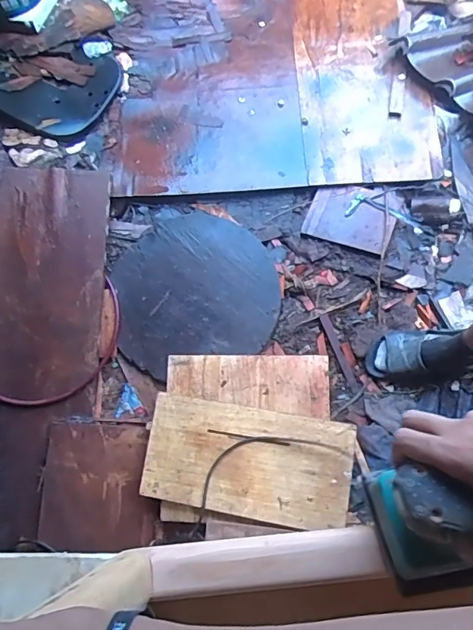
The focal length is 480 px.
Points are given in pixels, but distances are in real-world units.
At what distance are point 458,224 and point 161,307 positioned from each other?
32.42 inches

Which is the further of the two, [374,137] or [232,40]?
[232,40]

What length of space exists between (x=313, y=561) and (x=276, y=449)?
2.206 ft

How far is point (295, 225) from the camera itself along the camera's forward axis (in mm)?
1314

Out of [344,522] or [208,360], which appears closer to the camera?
[344,522]

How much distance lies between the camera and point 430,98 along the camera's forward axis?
1.354 meters

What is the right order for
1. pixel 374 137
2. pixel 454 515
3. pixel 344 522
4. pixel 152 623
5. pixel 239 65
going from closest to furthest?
pixel 152 623, pixel 454 515, pixel 344 522, pixel 374 137, pixel 239 65

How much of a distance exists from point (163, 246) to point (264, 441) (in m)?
0.589

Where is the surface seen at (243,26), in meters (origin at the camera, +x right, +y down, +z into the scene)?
(0.024, -0.953, 1.573)

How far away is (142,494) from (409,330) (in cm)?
76.3

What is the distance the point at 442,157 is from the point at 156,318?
0.900 meters

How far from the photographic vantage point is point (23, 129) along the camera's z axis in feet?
4.645

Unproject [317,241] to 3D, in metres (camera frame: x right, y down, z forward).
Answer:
(0.218, -0.197, 1.272)

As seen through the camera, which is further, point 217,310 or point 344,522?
point 217,310

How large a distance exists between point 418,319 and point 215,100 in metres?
0.881

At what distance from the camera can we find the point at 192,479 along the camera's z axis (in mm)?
1127

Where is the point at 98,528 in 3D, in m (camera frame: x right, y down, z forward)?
(-0.338, 0.524, 1.169)

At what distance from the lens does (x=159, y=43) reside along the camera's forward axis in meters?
1.582

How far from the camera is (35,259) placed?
49.85 inches

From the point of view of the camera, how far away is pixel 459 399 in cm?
111.8

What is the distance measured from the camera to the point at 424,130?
1.336 m

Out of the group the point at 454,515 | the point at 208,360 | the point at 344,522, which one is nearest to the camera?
the point at 454,515

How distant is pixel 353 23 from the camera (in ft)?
5.027
